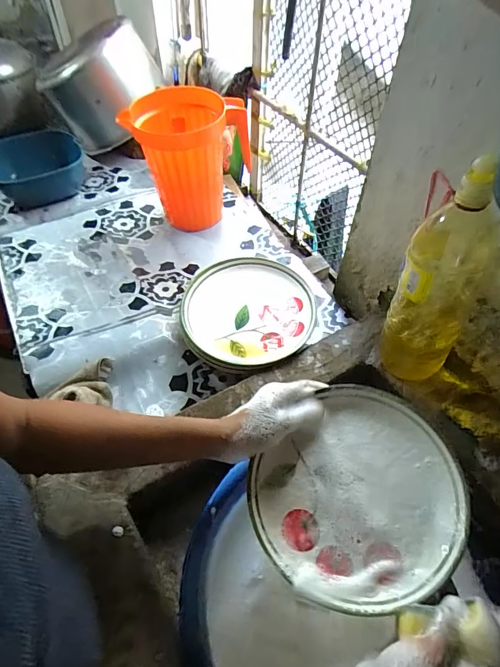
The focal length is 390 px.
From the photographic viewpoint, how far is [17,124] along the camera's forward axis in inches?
41.97

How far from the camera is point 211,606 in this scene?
437 millimetres

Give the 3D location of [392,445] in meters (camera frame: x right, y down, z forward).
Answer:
(0.158, 0.124, 0.428)

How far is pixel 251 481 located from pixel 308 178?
60.8cm

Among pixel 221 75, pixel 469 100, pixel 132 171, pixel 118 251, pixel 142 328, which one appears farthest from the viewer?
pixel 132 171

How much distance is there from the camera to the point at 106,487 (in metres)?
0.468

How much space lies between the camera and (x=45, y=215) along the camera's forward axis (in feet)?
2.900

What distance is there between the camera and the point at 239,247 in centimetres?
81.1

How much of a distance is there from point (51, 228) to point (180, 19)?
680 millimetres

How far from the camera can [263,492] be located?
422mm

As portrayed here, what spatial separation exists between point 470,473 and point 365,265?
334 millimetres

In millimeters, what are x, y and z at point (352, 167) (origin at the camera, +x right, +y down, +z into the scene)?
(176, -283, 660)

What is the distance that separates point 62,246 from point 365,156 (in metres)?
0.601

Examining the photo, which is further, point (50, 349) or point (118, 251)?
point (118, 251)

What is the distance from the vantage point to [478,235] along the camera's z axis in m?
0.446

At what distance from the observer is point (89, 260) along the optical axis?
76.1cm

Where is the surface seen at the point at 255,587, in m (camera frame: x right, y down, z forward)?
(0.006, 0.294, 0.449)

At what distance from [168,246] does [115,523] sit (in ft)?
1.769

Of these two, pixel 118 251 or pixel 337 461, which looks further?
pixel 118 251

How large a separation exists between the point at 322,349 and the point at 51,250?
57.6 cm

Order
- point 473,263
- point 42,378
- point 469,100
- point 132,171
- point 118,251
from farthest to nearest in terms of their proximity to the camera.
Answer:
point 132,171 → point 118,251 → point 42,378 → point 473,263 → point 469,100

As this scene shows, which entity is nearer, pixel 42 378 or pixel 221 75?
pixel 42 378

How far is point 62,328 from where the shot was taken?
25.55 inches
